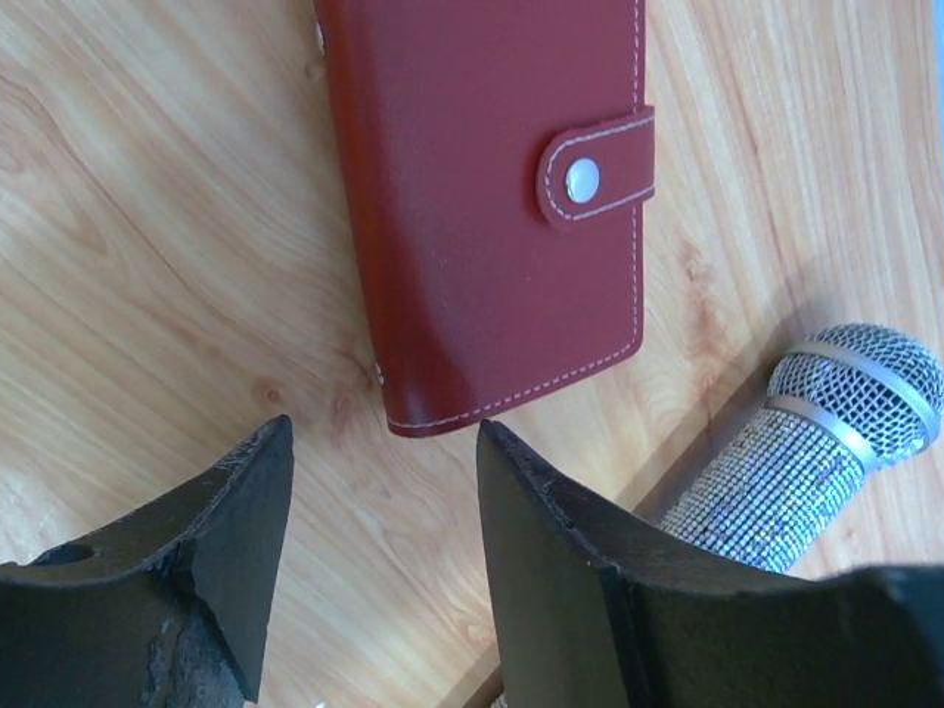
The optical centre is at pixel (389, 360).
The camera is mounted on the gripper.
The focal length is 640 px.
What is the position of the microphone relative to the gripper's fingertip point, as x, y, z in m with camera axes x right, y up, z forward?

0.150, 0.001, 0.053

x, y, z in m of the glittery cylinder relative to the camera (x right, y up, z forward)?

0.122, -0.043, 0.203

